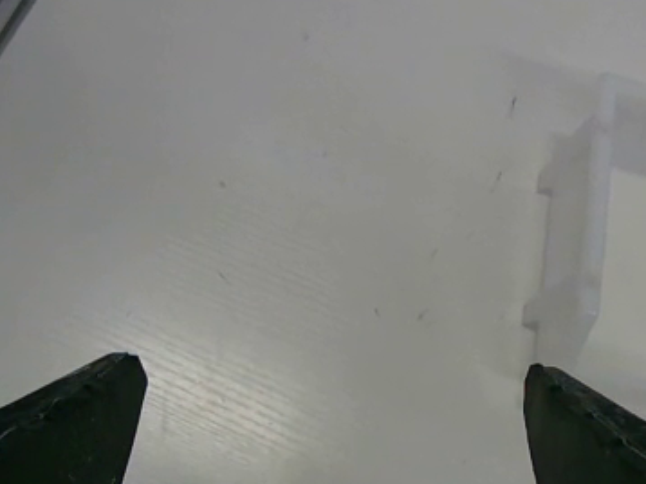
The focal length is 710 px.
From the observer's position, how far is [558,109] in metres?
0.469

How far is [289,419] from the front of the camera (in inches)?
15.11

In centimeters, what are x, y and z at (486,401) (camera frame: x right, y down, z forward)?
(9.5, 9.3, 40.1)

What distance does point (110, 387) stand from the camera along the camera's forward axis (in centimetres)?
13.5

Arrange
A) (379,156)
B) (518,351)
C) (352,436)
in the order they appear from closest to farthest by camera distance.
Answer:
1. (352,436)
2. (518,351)
3. (379,156)

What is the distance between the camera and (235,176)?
0.425m

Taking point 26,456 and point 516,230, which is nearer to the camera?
point 26,456

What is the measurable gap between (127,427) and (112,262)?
0.874ft

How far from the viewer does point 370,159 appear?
439 millimetres

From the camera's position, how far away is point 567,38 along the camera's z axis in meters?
0.488

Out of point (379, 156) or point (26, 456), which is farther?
point (379, 156)

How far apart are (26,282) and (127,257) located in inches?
2.15

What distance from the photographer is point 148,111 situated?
1.413 feet

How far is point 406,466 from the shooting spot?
38.3 cm

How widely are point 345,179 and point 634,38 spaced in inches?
9.36

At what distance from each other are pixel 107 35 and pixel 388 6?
0.179 metres

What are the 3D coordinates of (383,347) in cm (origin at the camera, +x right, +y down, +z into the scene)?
(3.5, 6.1, 40.3)

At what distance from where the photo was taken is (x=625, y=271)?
0.438 metres

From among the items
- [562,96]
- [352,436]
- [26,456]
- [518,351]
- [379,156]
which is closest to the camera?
[26,456]

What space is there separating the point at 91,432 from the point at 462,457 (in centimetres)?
30.4

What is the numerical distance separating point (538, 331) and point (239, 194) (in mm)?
193

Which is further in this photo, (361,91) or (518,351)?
(361,91)

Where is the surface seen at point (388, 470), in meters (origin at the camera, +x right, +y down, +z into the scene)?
(0.037, 0.126, 0.382)
